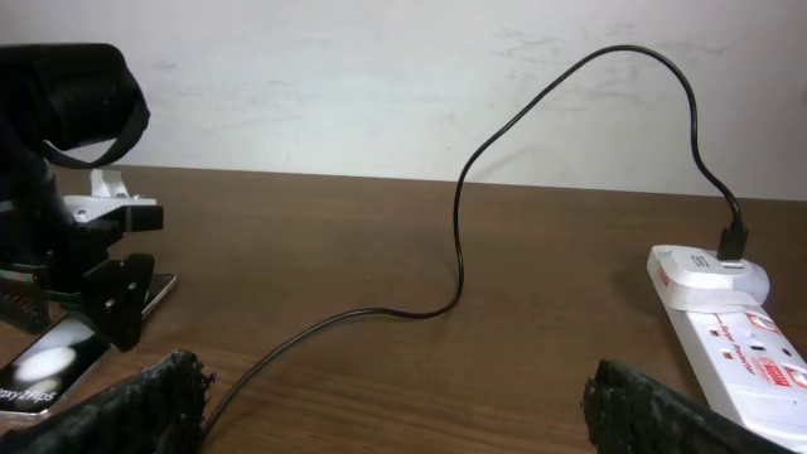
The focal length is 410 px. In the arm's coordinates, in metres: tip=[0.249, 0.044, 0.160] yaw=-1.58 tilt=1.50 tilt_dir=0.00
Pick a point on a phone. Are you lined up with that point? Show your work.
Phone: pixel (43, 373)
Going straight down, the gripper lands: below the picture
Gap right in the picture: about -0.287 m
Gap up in the picture: about 0.152 m
Picture right, in the arm's axes = (cos(yaw), sin(yaw)) = (cos(-1.58), sin(-1.58)) = (-0.009, -1.000)
Picture up, in the arm's axes = (-sin(yaw), cos(yaw)) = (1.000, -0.009)
Move = gap right * picture right + gap up * picture up = -0.287 * (-0.009, -1.000) + 0.152 * (1.000, -0.009) = (0.155, 0.286) m
Goal = tip + move = (0.249, 0.044) + (0.155, 0.286) = (0.404, 0.330) m
Length of the move = sqrt(0.155^2 + 0.286^2) = 0.325 m
Lined up (within 0.02 m)? 0.325 >= 0.02, so no
